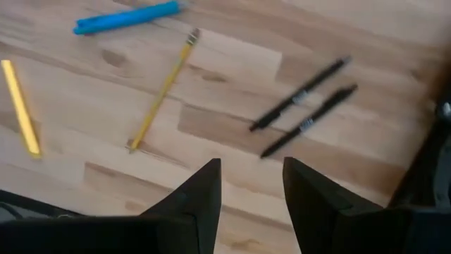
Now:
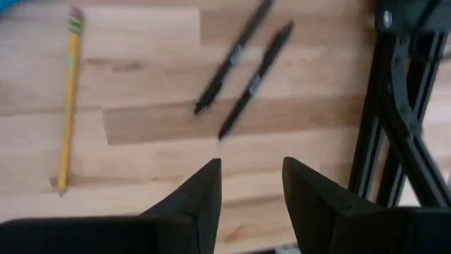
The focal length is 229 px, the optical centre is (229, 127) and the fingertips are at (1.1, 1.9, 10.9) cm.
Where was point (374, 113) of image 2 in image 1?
[410, 191]
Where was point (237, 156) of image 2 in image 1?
[270, 178]
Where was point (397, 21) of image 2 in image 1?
out of view
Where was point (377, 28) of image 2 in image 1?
[436, 114]
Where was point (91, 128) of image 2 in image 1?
[170, 113]
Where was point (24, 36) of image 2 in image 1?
[156, 37]
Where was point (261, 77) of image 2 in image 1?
[313, 121]
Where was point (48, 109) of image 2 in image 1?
[148, 89]
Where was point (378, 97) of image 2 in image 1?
[418, 176]
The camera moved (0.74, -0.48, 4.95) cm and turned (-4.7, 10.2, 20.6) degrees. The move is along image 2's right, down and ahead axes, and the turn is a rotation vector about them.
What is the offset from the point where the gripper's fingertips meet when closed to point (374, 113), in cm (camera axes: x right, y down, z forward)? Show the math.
Match in image 1: (410, 191)
Lens distortion: small
Corrected for the turn = (410, 191) rotated by (4.7, -10.2, -20.6) degrees = (357, 113)
Parallax in x = 357 - 374 = -17 px
Pixels from centre = 357 - 229 = 128 px
Depth = (focal length * move right - pixels from centre * move ahead) / parallax = (229 * 0.74 - 128 * 4.95) / (-17) = (169.46 - 633.6) / (-17) = -464.14 / (-17) = 27.3 cm
Right of the camera: about 17.4 cm
Down from the camera: about -1.7 cm
Offset = (right, down, depth) - fingertips = (17.4, -1.7, 27.3) - (1.1, 1.9, 10.9) = (16.3, -3.6, 16.4) cm
Between the fingers? no
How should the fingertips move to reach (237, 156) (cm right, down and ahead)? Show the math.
Match in image 1: (270, 178)
Lens distortion: small
Corrected for the turn = (270, 178) rotated by (4.7, -10.2, -20.6) degrees = (241, 148)
Parallax in y = 148 - 156 = -8 px, too small to triangulate
Estimated depth: about 27.9 cm
Right of the camera = (x - centre x) * depth / focal length = (237 - 229) * 27.9 / 229 = 1.0 cm
Down from the camera = (y - centre y) * depth / focal length = (156 - 127) * 27.9 / 229 = 3.5 cm
Offset = (right, down, depth) - fingertips = (1.0, 3.5, 27.9) - (1.1, 1.9, 10.9) = (-0.1, 1.6, 17.0) cm
Between the fingers? no
